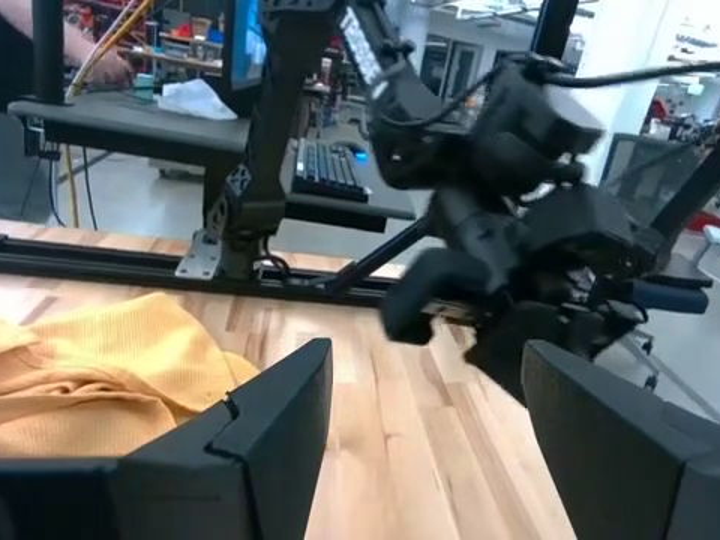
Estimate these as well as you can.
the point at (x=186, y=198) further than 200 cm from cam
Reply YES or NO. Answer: YES
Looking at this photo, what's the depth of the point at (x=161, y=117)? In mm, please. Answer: 1005 mm
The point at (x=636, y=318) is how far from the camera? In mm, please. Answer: 318 mm
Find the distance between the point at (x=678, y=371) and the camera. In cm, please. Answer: 234.3 cm
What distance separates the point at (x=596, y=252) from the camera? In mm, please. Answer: 274 mm
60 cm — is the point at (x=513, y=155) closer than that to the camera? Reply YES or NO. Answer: YES
